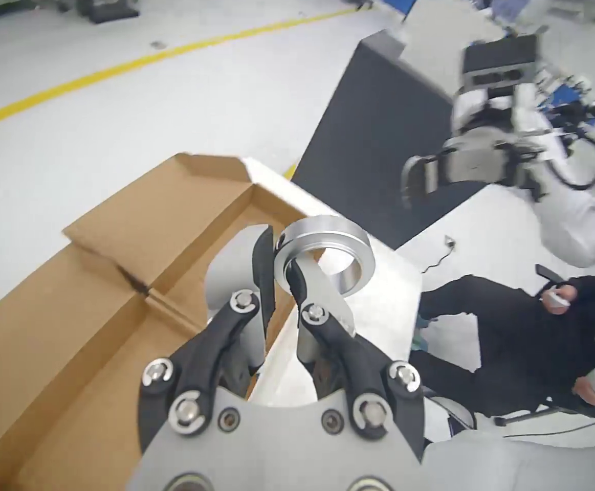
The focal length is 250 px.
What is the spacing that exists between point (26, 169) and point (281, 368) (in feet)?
5.27

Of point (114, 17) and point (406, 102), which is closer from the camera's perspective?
point (406, 102)

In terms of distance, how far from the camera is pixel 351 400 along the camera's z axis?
0.06 m

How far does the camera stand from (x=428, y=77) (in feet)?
3.02

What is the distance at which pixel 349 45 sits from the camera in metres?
3.74

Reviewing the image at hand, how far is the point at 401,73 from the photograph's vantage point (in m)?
0.89

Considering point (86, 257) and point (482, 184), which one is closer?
point (86, 257)

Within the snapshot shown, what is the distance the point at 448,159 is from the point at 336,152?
38.53 inches

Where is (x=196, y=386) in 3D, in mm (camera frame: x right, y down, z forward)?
(-27, 37, 61)

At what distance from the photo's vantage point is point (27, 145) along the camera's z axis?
112.8cm

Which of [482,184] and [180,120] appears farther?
[180,120]

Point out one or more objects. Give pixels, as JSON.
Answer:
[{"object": "ring", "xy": [319, 226]}]

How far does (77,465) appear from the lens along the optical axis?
10.66 inches

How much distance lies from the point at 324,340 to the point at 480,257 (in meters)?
2.57

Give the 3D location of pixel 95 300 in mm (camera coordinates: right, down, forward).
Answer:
(-315, 87, 350)

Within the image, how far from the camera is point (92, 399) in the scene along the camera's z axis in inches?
12.38

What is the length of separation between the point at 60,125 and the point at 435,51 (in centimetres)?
190.9

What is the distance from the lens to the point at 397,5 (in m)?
5.28
